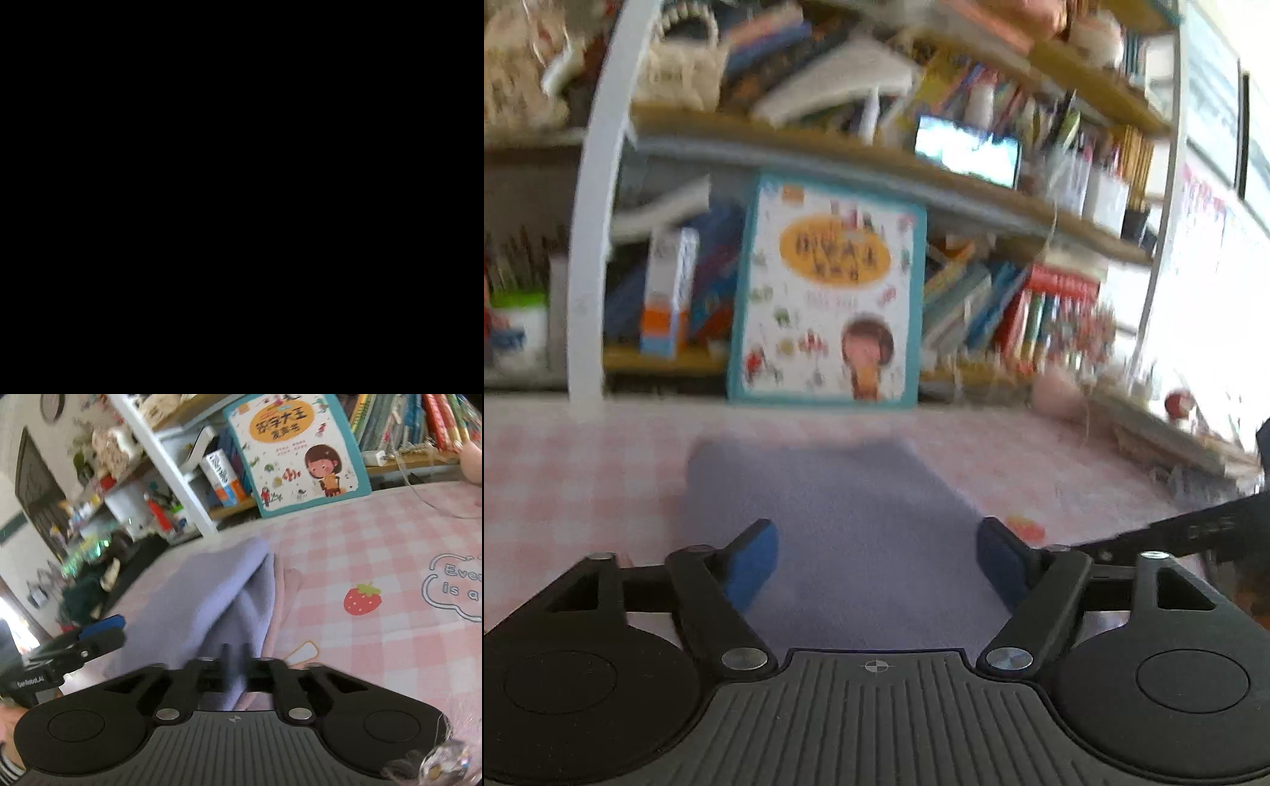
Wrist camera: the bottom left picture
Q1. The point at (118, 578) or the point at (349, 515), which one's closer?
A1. The point at (349, 515), it seems.

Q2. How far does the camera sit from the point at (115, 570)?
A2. I'd say 61.5 centimeters.

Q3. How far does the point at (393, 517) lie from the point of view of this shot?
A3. The camera is 24.6 centimeters from the point at (393, 517).

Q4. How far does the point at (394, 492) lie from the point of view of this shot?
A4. 29.0 centimeters from the camera.

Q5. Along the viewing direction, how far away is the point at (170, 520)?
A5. It's about 67.0 centimeters away.

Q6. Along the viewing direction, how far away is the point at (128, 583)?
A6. 60.9 centimeters.

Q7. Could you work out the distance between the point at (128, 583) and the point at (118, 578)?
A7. Best guess: 4.1 centimeters.

